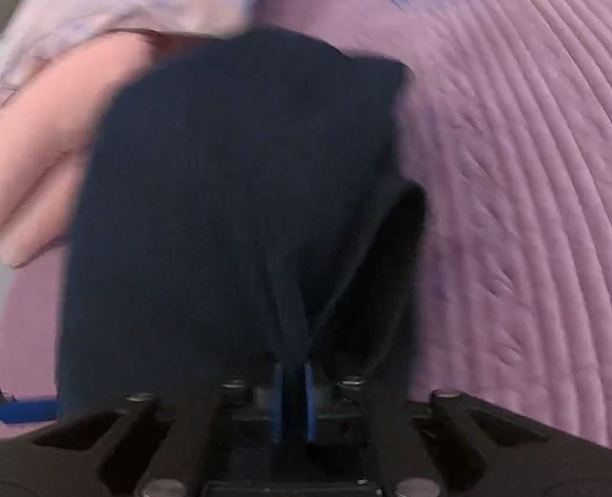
pixel (489, 299) or pixel (436, 180) nearer camera ... pixel (489, 299)
pixel (48, 217) depth (from camera) (cm) ... 57.7
pixel (547, 331) range from camera (cm) ... 15.4
pixel (116, 75) depth value (cm) ... 41.0
